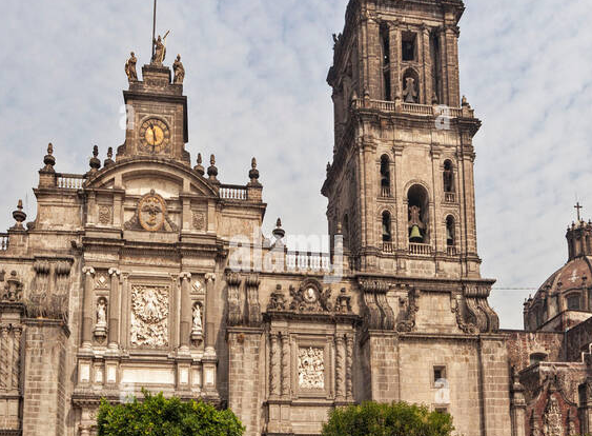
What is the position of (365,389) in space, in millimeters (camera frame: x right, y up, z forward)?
(3167, -7803, 38415)

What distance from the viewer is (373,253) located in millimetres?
41115

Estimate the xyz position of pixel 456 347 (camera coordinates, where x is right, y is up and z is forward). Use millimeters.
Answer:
(7571, -6079, 39868)

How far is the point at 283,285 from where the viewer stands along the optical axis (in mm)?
40126

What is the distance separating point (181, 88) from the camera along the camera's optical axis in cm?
4279

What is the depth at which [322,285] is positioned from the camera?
4015cm

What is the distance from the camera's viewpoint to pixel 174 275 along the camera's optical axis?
39493mm

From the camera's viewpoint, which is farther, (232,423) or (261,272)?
(261,272)

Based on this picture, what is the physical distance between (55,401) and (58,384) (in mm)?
815

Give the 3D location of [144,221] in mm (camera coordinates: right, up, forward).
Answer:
(-7072, -208, 39948)

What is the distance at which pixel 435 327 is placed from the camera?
132 ft

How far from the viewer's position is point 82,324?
1502 inches

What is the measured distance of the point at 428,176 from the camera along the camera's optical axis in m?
43.1

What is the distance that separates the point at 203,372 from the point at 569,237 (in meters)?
43.6

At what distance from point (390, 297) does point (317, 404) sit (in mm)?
6396

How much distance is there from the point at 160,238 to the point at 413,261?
12.2 m

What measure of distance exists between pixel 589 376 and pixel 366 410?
87.2ft

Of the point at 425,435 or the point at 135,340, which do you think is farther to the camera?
the point at 135,340

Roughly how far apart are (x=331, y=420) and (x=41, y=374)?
15311 mm

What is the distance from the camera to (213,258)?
39750 millimetres

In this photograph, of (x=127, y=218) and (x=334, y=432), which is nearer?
(x=334, y=432)
